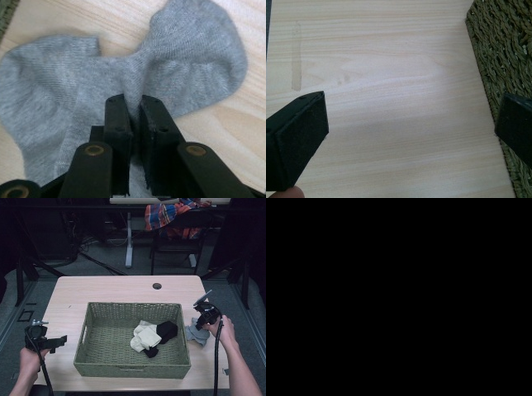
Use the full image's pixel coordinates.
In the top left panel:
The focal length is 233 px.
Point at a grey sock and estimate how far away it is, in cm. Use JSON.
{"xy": [110, 73], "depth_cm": 10.1}
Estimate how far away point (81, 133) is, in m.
0.112
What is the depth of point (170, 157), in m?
0.078
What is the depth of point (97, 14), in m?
0.131
